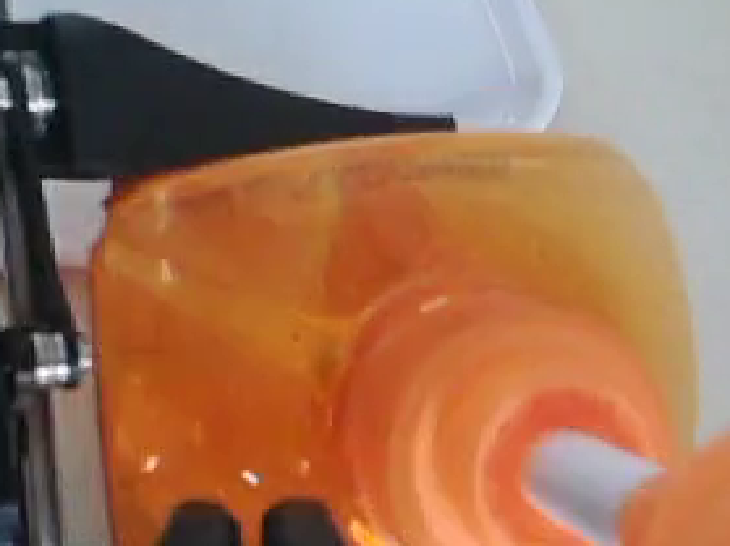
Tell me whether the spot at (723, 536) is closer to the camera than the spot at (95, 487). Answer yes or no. Yes.
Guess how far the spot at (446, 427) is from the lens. The camera is 14.3 centimeters from the spot at (446, 427).
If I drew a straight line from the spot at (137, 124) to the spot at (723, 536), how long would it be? 11.3 centimeters
